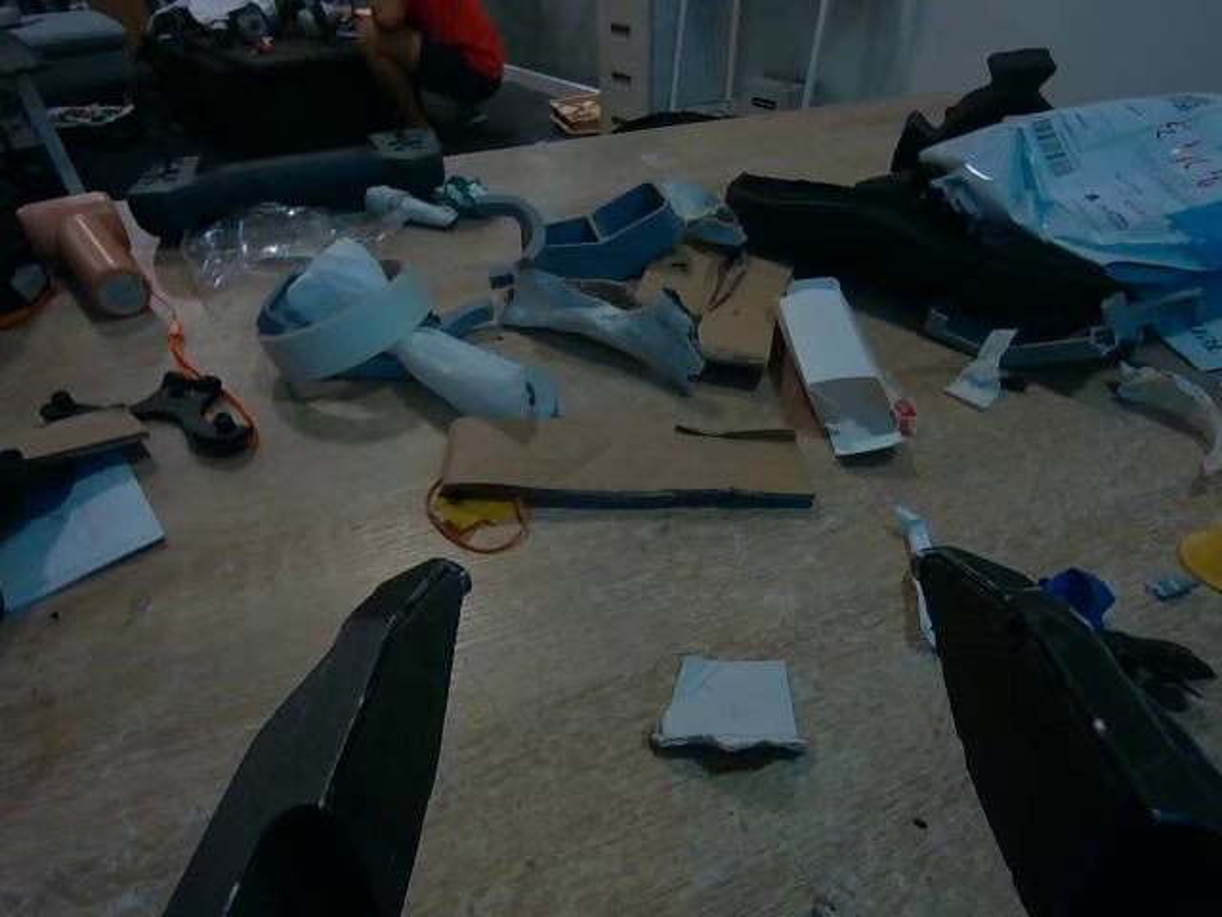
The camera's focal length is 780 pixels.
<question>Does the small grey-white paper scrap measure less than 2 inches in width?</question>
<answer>Yes</answer>
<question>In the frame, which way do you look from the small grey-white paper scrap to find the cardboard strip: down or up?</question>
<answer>Up</answer>
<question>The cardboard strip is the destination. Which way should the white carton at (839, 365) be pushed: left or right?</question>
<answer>Left</answer>
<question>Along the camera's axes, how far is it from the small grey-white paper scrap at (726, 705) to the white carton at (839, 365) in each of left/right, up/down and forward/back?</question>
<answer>2.5 inches right, 4.5 inches up, 4.1 inches forward</answer>
